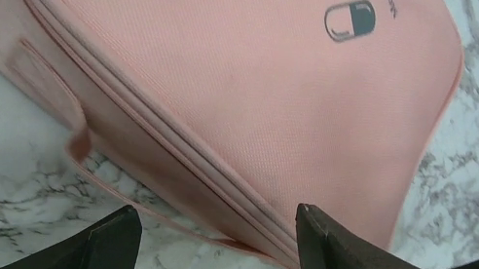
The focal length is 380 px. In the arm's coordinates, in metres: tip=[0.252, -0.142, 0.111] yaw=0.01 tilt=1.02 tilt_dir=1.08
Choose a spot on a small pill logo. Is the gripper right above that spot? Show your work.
Small pill logo: pixel (350, 20)
Going straight down, the gripper lands at: (119, 192)
Gap right in the picture ~ 0.079 m
Gap up in the picture ~ 0.089 m
Picture right, in the arm's axes = (cos(yaw), sin(yaw)) = (cos(0.01), sin(0.01)) = (1.000, 0.010)
Picture up, in the arm's axes = (-sin(yaw), cos(yaw)) = (-0.010, 1.000)
Move = gap right * picture right + gap up * picture up = 0.079 * (1.000, 0.010) + 0.089 * (-0.010, 1.000) = (0.078, 0.090) m
Target = tip + move = (0.252, -0.142) + (0.078, 0.090) = (0.330, -0.052) m
Distance to move = sqrt(0.078**2 + 0.090**2) = 0.119 m
Lined up (within 0.02 m)? 0.119 >= 0.02, so no
